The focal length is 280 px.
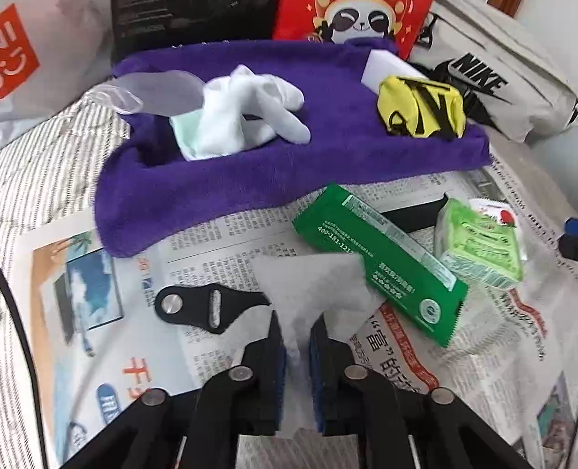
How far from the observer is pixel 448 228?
0.177 metres

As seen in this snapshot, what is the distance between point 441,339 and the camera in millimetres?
147

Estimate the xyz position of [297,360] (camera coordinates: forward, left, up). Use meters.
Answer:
(0.107, -0.003, -0.052)

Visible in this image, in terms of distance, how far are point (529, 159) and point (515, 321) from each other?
38.3 centimetres

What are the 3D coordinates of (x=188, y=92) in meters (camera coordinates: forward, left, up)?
(0.211, 0.088, 0.124)

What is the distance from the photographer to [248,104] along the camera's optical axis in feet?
0.519

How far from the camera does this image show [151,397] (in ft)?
0.208

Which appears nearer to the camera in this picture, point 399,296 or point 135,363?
point 135,363

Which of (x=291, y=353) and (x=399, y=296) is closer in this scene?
(x=291, y=353)

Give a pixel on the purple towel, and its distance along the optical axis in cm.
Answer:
(254, 168), 16.0 cm

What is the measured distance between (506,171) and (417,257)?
254 millimetres

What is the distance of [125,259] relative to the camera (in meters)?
0.147

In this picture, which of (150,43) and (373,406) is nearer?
(373,406)

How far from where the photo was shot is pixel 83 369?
108 mm

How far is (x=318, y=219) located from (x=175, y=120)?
0.413 feet

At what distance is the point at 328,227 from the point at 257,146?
8.4 centimetres

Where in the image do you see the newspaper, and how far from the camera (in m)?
[218,245], 0.163 m

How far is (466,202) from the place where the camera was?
0.753 feet

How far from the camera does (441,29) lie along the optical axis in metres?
0.313

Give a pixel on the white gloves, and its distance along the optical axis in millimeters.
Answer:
(250, 113), 166 millimeters

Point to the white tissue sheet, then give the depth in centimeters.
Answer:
[300,291], 12.6 centimeters
